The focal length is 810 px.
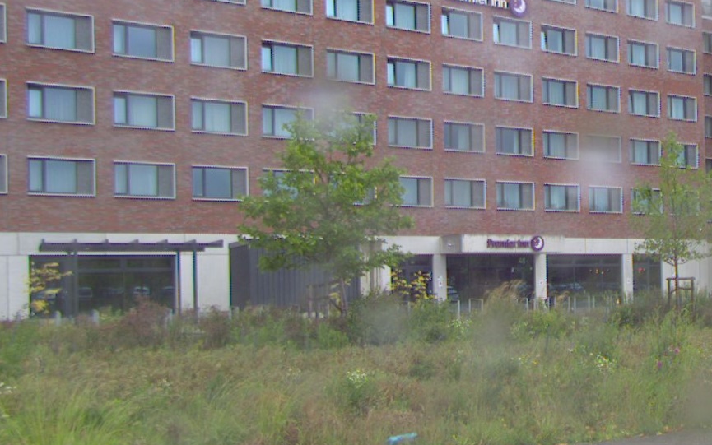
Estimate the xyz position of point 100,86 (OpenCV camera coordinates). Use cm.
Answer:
(-1083, -562, 3834)

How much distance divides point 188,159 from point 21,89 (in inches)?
277

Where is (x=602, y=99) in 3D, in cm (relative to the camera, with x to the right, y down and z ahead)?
(1513, -730, 4843)

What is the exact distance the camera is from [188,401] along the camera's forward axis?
940 cm

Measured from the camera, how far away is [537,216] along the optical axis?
151 ft

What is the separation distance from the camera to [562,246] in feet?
153

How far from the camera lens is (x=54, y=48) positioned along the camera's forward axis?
37.8 m

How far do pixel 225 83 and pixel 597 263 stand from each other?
23.5m

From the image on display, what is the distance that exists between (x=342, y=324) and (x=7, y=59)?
26.4 metres

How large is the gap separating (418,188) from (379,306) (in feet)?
91.3

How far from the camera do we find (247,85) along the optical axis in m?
40.6

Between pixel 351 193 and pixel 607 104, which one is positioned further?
pixel 607 104

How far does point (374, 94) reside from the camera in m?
42.9

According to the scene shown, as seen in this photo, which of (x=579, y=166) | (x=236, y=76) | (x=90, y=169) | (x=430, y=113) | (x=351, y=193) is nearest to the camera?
(x=351, y=193)

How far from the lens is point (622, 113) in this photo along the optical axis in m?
48.9

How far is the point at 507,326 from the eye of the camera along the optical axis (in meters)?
18.7

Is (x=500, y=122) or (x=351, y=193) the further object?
(x=500, y=122)

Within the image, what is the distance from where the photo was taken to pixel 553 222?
46.6 m

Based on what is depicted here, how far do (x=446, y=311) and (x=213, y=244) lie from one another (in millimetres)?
24245

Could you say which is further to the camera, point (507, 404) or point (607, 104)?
point (607, 104)

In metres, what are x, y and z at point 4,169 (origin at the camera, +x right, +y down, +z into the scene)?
(-14.12, -2.03, 36.80)

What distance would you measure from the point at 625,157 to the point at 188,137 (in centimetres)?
2590

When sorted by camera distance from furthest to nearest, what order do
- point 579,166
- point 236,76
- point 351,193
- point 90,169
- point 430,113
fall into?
point 579,166 → point 430,113 → point 236,76 → point 90,169 → point 351,193
